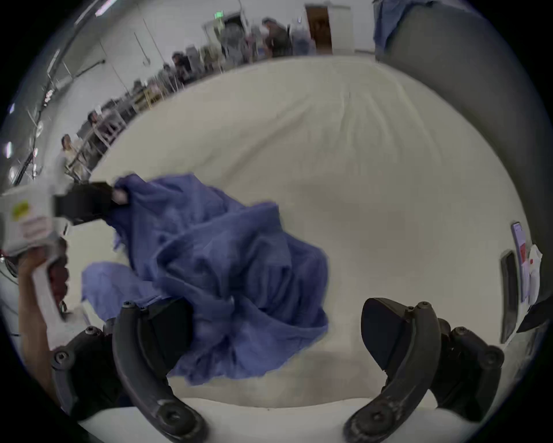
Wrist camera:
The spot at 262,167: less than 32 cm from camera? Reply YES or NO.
YES
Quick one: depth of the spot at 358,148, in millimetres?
211 mm.
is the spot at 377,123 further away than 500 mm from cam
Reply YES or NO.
NO
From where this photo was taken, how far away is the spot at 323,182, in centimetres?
I'd say 19.3 cm.
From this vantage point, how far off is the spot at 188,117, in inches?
Depth: 15.8 in.
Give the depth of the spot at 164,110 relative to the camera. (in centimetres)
It's about 58.7 cm away.
